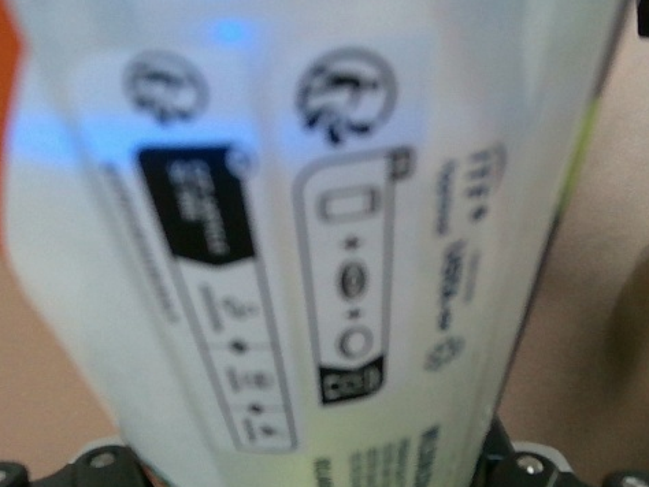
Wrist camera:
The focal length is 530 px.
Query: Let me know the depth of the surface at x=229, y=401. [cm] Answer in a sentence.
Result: The range from the camera to the surface at x=229, y=401 is 6.6 centimeters.
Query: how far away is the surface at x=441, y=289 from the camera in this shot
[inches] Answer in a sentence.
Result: The surface at x=441, y=289 lies at roughly 2.4 inches from the camera.
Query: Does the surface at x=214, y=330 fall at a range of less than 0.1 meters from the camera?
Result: Yes
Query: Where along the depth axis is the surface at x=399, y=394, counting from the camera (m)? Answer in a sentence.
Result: The distance from the camera to the surface at x=399, y=394 is 0.068 meters.
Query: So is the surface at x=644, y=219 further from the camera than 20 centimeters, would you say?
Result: Yes
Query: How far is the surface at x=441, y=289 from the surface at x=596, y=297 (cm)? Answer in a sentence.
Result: The straight-line distance between the surface at x=441, y=289 and the surface at x=596, y=297 is 22.6 centimeters.
